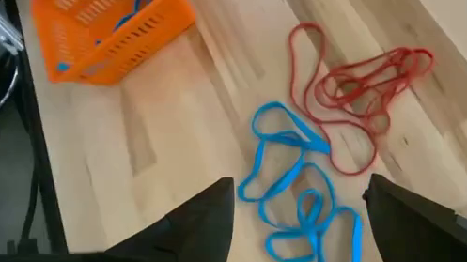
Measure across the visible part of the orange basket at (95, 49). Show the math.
Physical size: about 15.4 cm
Edges: (36, 26), (188, 26)
Apparent size = 188 - 36 = 152 px
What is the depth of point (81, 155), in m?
0.329
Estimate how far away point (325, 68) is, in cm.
25.7
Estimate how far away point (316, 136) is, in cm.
24.2
